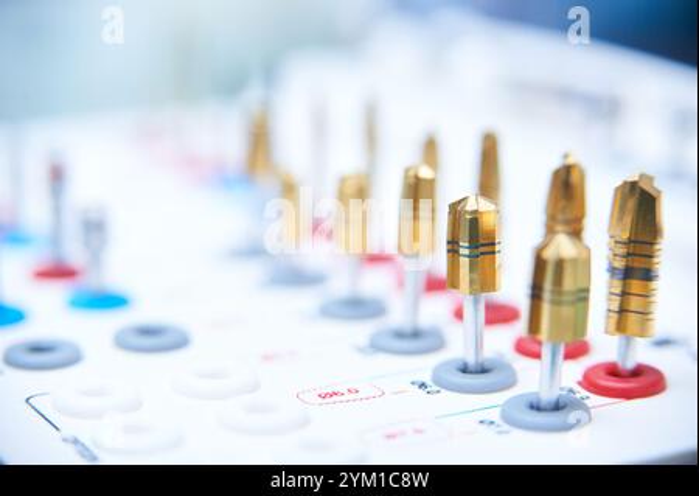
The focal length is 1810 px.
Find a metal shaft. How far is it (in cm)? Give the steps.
Pixel: (16, 178)
Opposite edges: (14, 125), (16, 226)
Size in pixels = √((16 − 14)² + (226 − 125)²) = 101 px
Actual size ≈ 1.4 cm
Distance from the camera = focal length × actual size ÷ size in pixels = 1810 × 1.4 ÷ 101 = 25.1 cm
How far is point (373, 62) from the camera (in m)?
0.294
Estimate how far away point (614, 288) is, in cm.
17.1
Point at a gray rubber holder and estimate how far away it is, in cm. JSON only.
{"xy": [544, 419], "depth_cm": 16.7}
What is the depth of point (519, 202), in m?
0.228
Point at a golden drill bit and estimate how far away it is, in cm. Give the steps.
Pixel: (634, 257)
Opposite edges: (631, 336), (639, 174)
Size in pixels = √((639 − 631)² + (336 − 174)²) = 162 px
Actual size ≈ 1.5 cm
Distance from the camera = focal length × actual size ÷ size in pixels = 1810 × 1.5 ÷ 162 = 16.8 cm
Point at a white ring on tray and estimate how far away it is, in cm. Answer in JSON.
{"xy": [135, 434], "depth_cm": 16.5}
